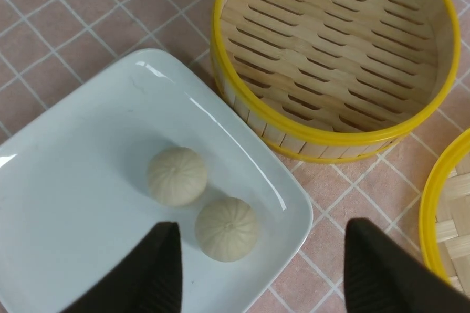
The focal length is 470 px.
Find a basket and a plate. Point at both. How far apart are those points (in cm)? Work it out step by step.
Basket: pixel (335, 43), depth ≈ 47.0 cm
Plate: pixel (53, 211), depth ≈ 41.7 cm
Difference in the image plane ≈ 30.1 cm
Depth difference = 47.0 - 41.7 = 5.3 cm
Total distance = sqrt(difference in the image plane^2 + depth difference^2) = sqrt(30.1^2 + 5.3^2) = 30.6 cm
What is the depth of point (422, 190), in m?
0.447
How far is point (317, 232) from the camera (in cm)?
42.7
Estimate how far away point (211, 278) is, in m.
0.405
